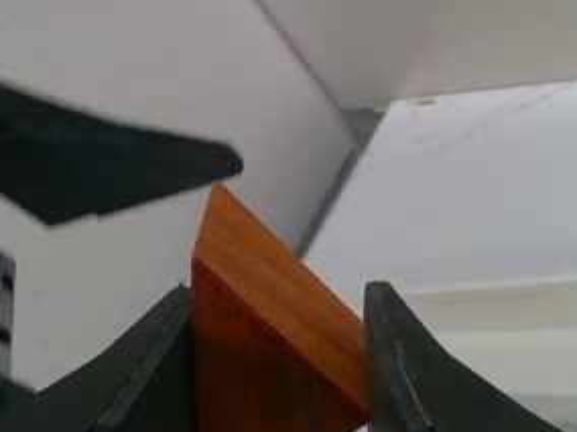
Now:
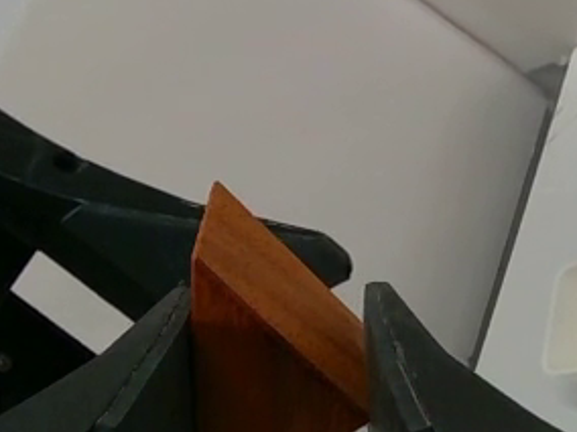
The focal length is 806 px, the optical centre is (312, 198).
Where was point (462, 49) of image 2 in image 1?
[292, 72]
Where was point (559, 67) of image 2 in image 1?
[375, 114]
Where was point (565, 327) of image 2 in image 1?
hidden
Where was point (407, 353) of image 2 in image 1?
on the gripper
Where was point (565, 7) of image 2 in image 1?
[397, 61]
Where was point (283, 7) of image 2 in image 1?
out of view
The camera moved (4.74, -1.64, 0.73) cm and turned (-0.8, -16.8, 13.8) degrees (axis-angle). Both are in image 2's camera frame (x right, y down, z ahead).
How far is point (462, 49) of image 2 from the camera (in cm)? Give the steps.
In image 1: (292, 72)
Lens distortion: small
Corrected for the turn = (292, 72) rotated by (0.8, 16.8, -13.8) degrees = (499, 36)
Disparity in x = 499 − 462 = 37 px
Pixels from centre = 499 − 312 = 187 px
Depth = (focal length × move right − pixels from centre × move ahead) / disparity = (806 × 4.74 − 187 × 0.73) / 37 = (3820.44 − 136.51) / 37 = 3683.93 / 37 = 99.6 cm
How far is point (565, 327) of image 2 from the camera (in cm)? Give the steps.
In image 1: hidden, so can't triangulate
Estimated depth ≈ 66.2 cm
